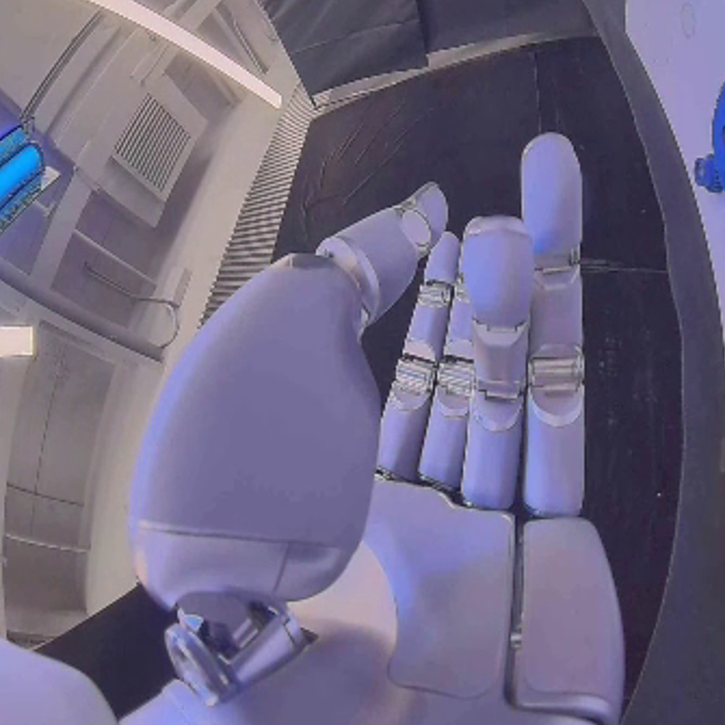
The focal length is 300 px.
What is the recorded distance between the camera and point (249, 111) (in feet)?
6.078

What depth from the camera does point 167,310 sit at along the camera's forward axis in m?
1.454

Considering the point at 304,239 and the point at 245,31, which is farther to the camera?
the point at 245,31

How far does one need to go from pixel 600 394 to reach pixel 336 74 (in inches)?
54.98

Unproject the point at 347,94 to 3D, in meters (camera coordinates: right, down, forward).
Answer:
(-0.073, -1.034, 1.167)

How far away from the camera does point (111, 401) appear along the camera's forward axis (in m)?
1.501

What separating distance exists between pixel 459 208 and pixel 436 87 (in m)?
0.505

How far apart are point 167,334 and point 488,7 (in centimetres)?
190.3

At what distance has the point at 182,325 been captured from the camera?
136.6cm

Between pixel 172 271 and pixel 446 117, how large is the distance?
1.642 meters

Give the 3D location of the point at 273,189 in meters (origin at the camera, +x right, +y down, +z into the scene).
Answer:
(-0.427, -0.651, 1.248)

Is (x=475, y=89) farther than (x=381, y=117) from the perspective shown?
No

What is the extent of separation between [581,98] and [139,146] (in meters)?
2.274

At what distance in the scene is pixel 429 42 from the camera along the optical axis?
0.852m

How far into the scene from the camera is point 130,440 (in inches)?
51.06

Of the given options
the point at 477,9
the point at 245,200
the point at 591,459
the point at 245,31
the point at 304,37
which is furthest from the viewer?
the point at 245,31

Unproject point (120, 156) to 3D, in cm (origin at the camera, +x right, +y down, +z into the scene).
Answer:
(-150.1, -94.8, 122.9)

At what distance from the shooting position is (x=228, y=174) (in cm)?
168.1

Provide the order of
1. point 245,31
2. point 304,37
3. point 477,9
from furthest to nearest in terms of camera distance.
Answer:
point 245,31 > point 304,37 > point 477,9

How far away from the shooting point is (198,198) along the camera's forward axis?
180.1cm

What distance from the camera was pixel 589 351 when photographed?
1.817ft

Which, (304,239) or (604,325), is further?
(304,239)

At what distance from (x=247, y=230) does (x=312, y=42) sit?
0.761 metres
